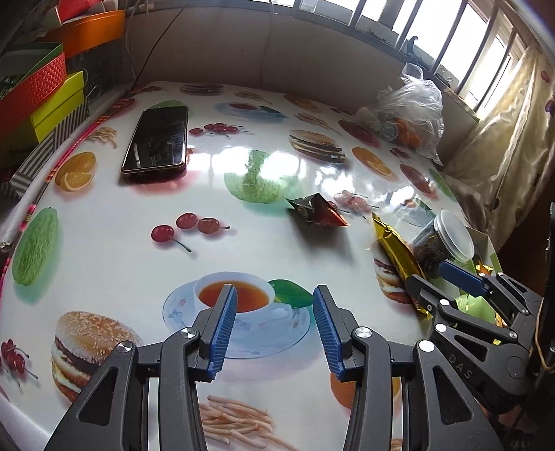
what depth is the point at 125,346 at Roughly 6.1 centimeters.
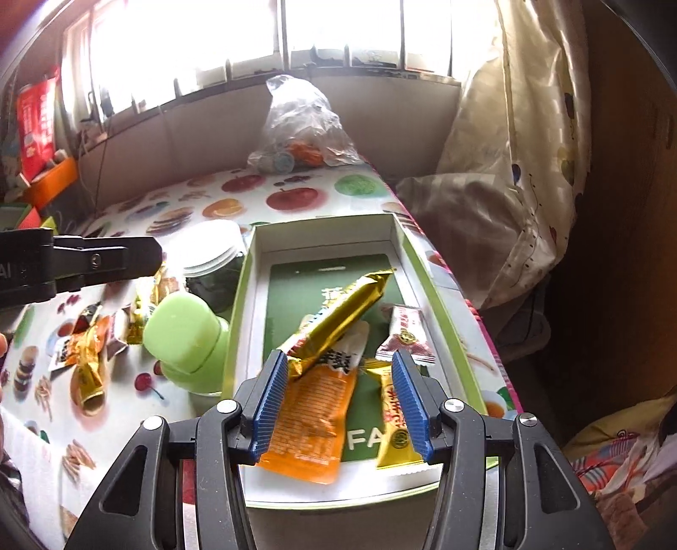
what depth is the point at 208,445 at Roughly 5.7 centimeters.
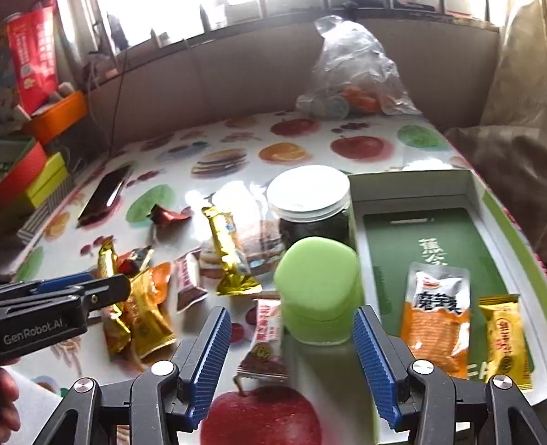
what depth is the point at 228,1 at Roughly 52.0 centimeters.
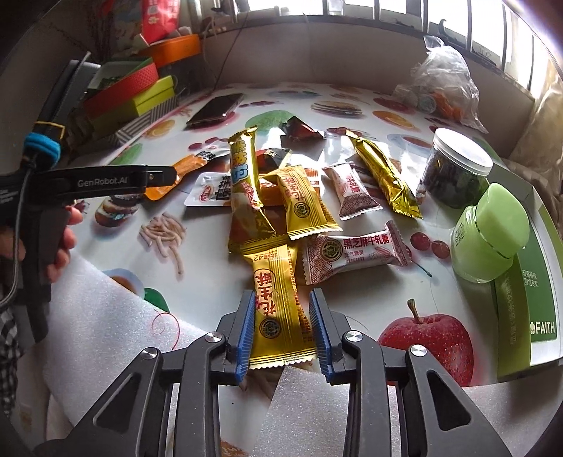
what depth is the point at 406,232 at Roughly 15.5 centimeters.
